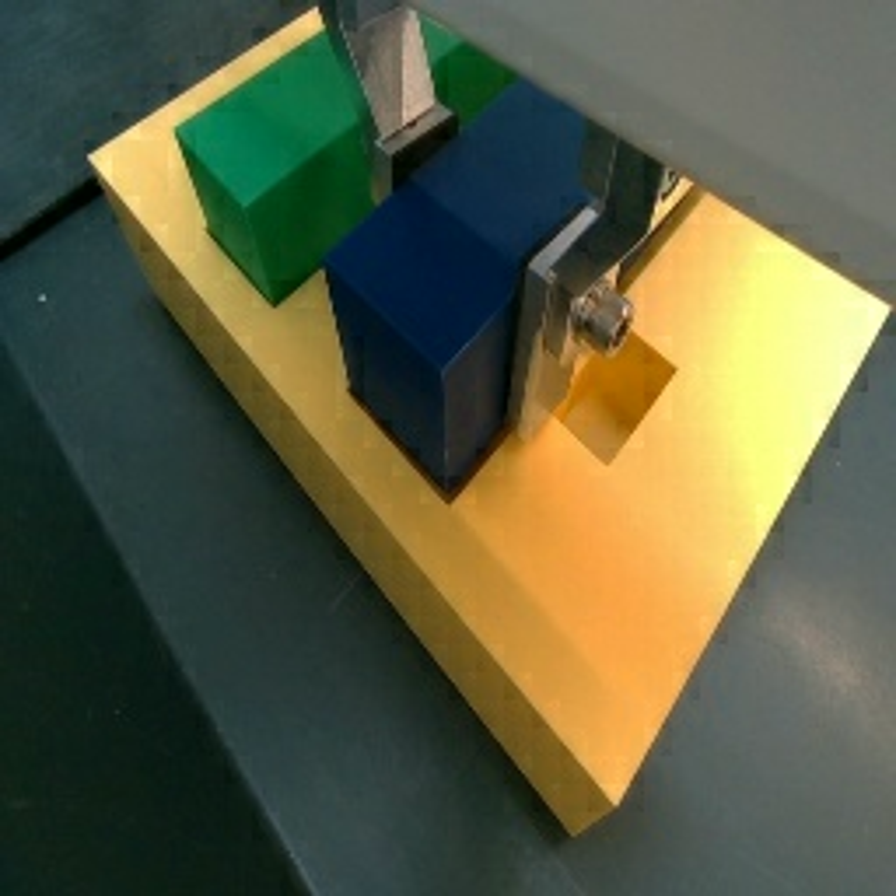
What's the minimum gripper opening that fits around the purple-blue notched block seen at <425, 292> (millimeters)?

From the image, the width of the purple-blue notched block seen at <425, 292> is estimated at 39 mm.

